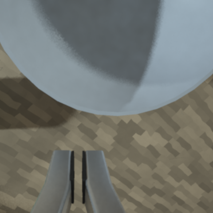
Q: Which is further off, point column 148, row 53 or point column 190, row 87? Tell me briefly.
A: It's point column 148, row 53.
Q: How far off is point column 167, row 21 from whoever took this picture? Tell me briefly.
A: The camera is 20 cm from point column 167, row 21.
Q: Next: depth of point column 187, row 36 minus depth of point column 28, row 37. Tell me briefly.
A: Estimated 4 cm.
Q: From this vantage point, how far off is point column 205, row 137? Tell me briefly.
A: 29 cm from the camera.
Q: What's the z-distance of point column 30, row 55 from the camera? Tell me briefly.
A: It's 15 cm away.
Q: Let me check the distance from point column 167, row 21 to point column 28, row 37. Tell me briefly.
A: Somewhere around 13 cm.
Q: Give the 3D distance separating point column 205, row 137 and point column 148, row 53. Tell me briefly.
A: Looks like 15 cm.
